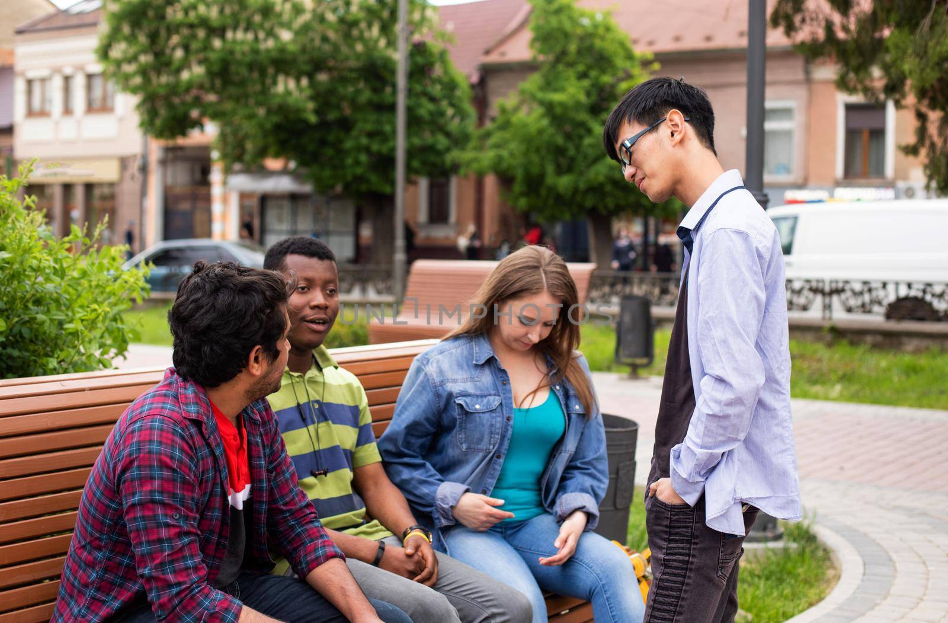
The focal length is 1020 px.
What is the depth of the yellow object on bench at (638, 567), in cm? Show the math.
Opposite edges: (612, 540), (646, 601)
Real size: about 25.4 cm
Apparent size = sqrt((646 - 612)^2 + (601 - 540)^2) = 70 px
Distance from the camera = focal length * real size / apparent size = 1020 * 25.4 / 70 = 370.1 cm
